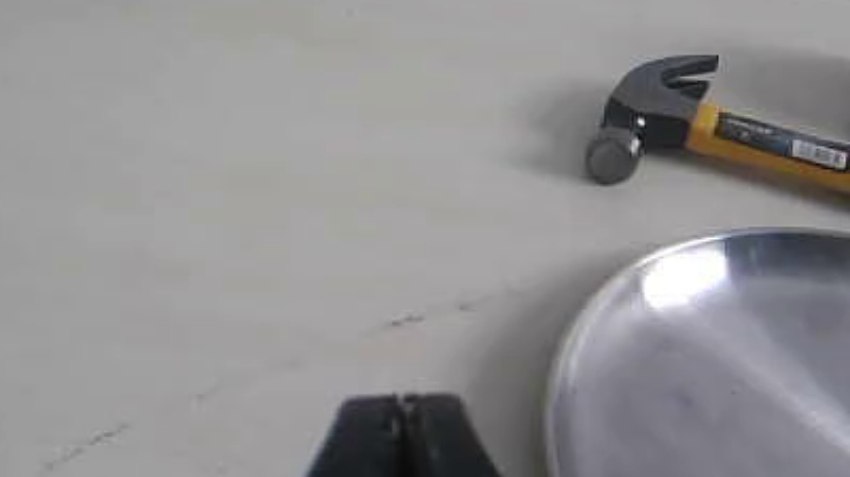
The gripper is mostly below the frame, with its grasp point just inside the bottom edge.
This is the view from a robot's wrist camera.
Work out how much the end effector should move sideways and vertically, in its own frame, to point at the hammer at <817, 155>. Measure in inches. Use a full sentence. Move the gripper 7.7 in to the right and 3.2 in down.
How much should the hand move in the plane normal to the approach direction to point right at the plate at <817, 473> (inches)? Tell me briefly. You'd move 5.5 in to the right and 5.4 in down.
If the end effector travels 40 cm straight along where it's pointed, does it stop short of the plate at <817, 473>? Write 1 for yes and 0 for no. 0
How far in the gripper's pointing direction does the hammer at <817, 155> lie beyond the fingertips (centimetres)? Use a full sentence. The gripper's remaining advance to be level with the hammer at <817, 155> is 35.7 cm.
